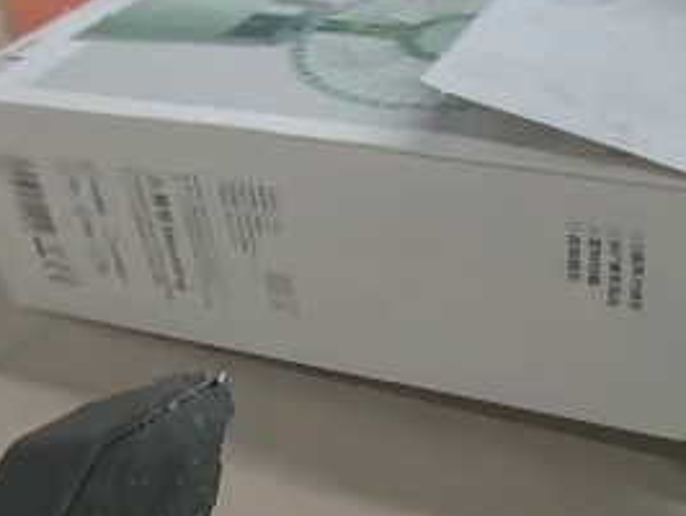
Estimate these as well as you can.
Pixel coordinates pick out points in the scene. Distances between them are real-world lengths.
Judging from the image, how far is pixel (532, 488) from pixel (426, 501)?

0.031 m

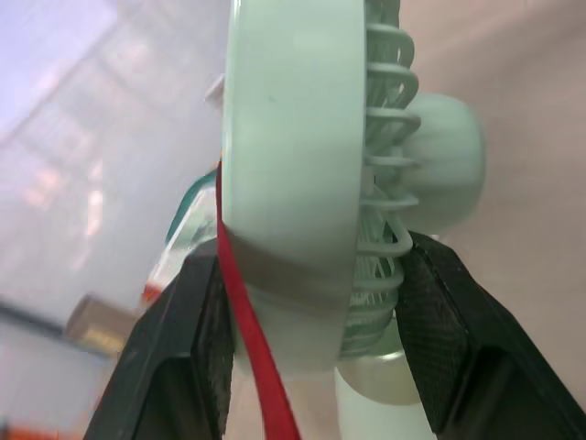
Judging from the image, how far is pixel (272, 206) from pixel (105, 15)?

1.021 m

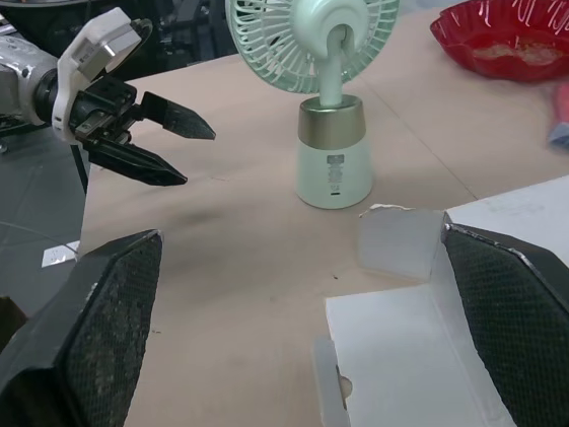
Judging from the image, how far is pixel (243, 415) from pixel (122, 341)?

0.218 m

